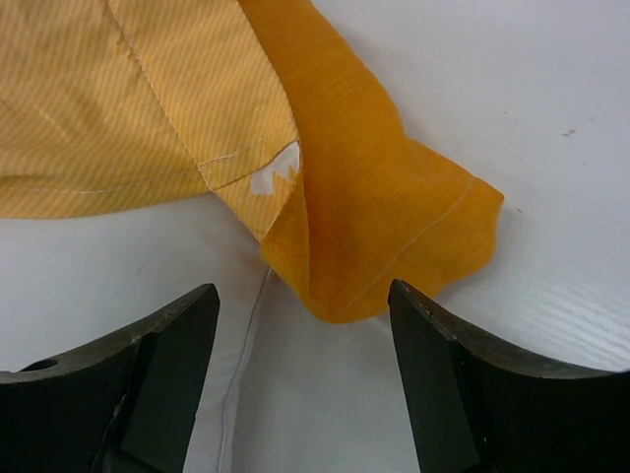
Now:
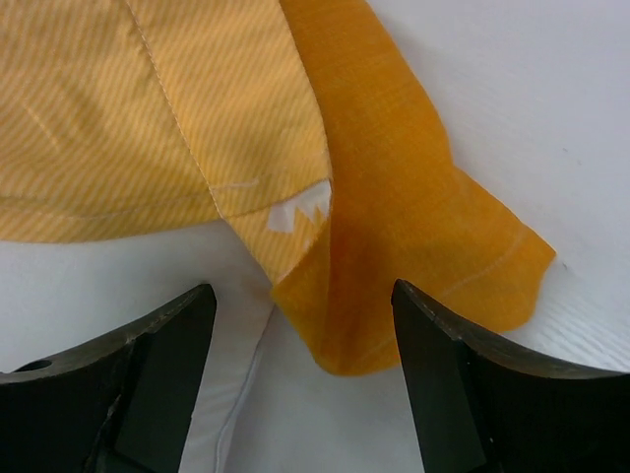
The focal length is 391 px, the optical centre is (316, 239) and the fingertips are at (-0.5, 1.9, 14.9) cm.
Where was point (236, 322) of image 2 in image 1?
[232, 286]
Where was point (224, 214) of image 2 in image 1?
[213, 186]
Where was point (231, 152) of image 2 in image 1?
[213, 131]
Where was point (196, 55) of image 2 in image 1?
[176, 55]
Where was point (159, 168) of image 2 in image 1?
[154, 150]
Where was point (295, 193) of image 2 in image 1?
[271, 159]
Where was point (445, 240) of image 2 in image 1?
[405, 192]
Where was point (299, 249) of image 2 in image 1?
[279, 204]
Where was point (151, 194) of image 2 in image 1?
[149, 170]
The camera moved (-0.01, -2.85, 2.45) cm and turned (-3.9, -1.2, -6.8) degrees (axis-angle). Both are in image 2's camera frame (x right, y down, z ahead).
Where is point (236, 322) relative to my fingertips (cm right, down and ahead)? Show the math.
Same point in image 1: (232, 286)
Lens distortion: small
Without the rotation = (232, 286) rotated by (3.9, 1.2, 6.8) degrees = (238, 249)
Parallax in y = 249 − 322 = -73 px
Pixels from centre = 249 − 239 = 10 px
Depth = (focal length × move down − pixels from centre × move ahead) / parallax = (391 × (-2.85) − 10 × 2.45) / (-73) = (-1114.35 − 24.5) / (-73) = -1138.85 / (-73) = 15.6 cm
Right of the camera = (x − centre x) × depth / focal length = (236 − 316) × 15.6 / 391 = -3.2 cm
Down from the camera = (y − centre y) × depth / focal length = (322 − 239) × 15.6 / 391 = 3.3 cm
From the fingertips = (right, down, depth) − fingertips = (-3.2, 3.3, 15.6) − (-0.5, 1.9, 14.9) = (-2.7, 1.4, 0.7) cm
Between the fingers? maybe
